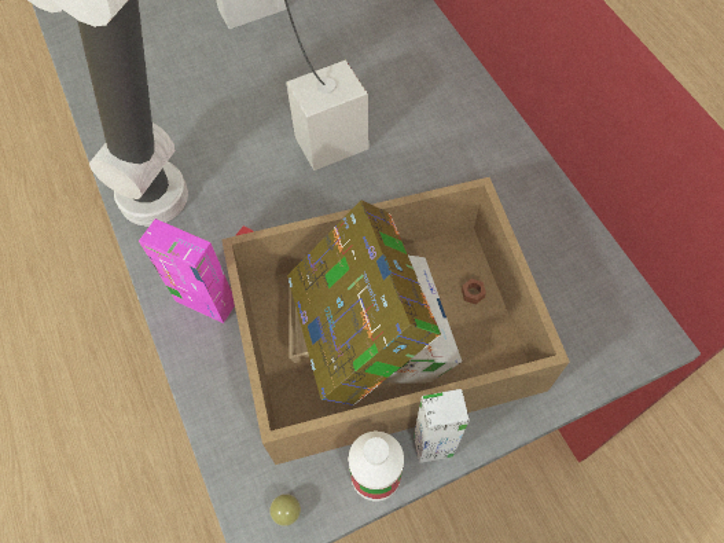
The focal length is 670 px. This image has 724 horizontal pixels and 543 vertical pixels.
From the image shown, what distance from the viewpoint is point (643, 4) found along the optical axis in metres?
2.306

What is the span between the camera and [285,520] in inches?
33.39

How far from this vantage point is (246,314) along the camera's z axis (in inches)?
35.39

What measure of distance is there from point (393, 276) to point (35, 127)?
68.20 inches

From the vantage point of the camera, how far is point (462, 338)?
99.5cm

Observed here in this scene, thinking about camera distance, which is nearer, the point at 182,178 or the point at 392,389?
the point at 392,389

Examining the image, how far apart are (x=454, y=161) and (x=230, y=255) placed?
1.438 ft

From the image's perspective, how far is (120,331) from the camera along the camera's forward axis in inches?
69.39

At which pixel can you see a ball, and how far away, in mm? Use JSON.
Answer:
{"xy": [285, 509], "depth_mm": 848}

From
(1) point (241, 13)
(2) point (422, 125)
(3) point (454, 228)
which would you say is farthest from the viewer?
(1) point (241, 13)

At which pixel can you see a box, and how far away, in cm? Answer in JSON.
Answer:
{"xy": [188, 270], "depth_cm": 88.1}

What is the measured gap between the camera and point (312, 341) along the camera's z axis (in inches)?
34.40

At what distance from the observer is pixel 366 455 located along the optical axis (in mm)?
776

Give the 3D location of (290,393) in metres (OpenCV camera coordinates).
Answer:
(-0.103, 0.176, 0.959)

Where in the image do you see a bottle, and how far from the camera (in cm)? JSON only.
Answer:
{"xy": [375, 465], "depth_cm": 78.2}

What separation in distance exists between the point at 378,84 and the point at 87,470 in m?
1.127

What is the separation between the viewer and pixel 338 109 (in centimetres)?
104.7

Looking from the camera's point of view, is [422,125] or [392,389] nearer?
[392,389]

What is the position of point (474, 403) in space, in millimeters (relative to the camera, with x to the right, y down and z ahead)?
(154, 180, 908)

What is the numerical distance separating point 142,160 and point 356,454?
53.0 cm
